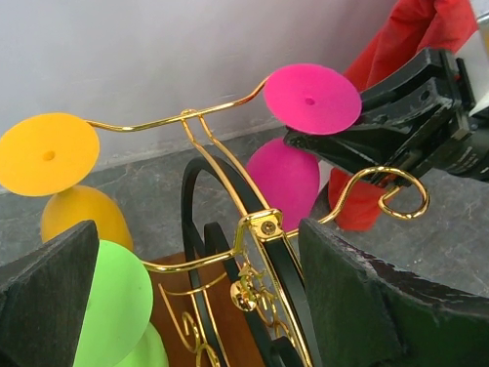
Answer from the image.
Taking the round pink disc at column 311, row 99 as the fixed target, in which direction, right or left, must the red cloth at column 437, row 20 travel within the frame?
Left.
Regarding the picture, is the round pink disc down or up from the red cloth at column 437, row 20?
Down.
